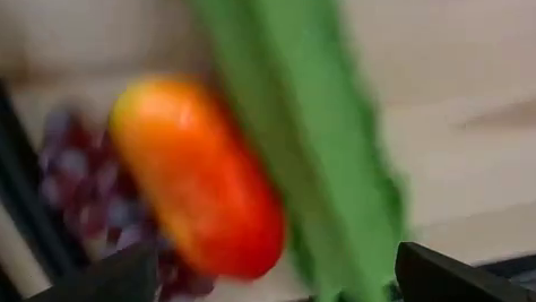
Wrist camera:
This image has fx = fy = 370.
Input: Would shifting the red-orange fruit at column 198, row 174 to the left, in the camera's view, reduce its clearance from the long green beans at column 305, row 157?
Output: no
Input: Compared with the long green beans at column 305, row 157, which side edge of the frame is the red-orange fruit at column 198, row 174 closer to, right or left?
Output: left
